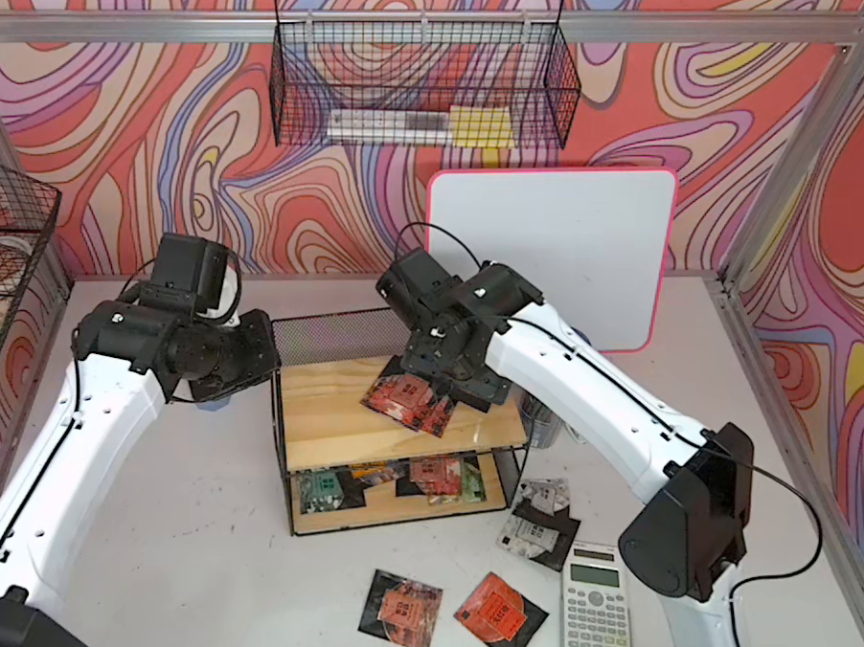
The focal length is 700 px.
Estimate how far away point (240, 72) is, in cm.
98.2
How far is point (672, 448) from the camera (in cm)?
52.7
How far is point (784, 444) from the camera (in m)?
1.037
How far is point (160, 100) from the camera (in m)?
1.013
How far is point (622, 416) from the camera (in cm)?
54.5
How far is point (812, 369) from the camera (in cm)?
104.8
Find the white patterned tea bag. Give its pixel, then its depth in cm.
(540, 524), 92.2 cm
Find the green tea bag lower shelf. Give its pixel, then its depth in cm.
(321, 490), 94.6 cm
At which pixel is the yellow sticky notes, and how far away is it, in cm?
(469, 120), 92.4 cm
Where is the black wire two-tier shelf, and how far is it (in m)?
(347, 459), 0.822 m
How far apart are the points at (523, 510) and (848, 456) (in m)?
0.477
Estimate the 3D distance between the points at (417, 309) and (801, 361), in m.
0.748
